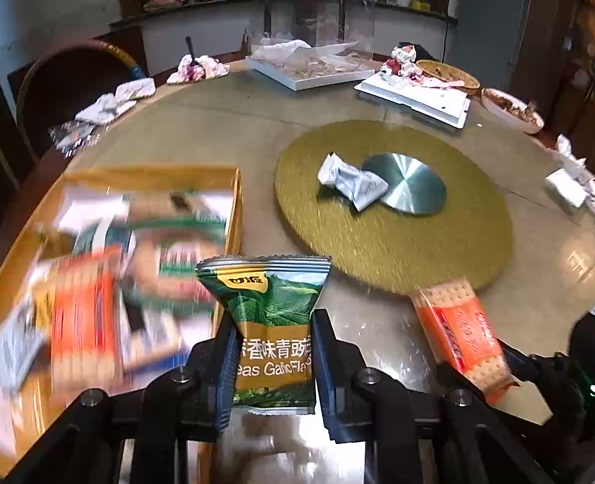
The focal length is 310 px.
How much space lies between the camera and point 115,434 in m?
0.061

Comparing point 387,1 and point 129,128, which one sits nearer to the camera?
point 129,128

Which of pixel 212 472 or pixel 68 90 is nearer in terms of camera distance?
pixel 212 472

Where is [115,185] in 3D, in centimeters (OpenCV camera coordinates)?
(-20.6, -6.4, 30.4)

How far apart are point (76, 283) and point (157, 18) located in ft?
4.738

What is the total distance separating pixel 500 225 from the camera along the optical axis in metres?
0.343

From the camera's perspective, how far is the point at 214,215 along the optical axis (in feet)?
0.815

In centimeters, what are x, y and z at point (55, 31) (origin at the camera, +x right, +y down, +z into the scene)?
(-111.9, -99.7, 84.7)

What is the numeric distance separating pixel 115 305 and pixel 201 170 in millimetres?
164

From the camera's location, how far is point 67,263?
0.210 meters

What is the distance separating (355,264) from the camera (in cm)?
29.5

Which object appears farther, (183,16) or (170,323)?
(183,16)

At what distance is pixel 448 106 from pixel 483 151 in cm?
11.6

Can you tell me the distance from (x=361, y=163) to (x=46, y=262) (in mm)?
395

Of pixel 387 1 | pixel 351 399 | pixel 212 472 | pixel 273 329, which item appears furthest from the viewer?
pixel 387 1

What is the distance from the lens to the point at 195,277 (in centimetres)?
22.1

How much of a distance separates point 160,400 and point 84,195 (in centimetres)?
34.1

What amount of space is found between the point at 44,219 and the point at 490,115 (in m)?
0.881

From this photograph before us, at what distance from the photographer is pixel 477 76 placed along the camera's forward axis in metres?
1.320

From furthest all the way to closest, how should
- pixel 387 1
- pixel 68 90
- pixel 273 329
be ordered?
pixel 387 1 > pixel 68 90 > pixel 273 329

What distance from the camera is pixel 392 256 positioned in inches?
11.93

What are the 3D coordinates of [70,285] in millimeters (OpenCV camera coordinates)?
(-179, 35, 195)

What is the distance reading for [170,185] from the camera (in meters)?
0.309
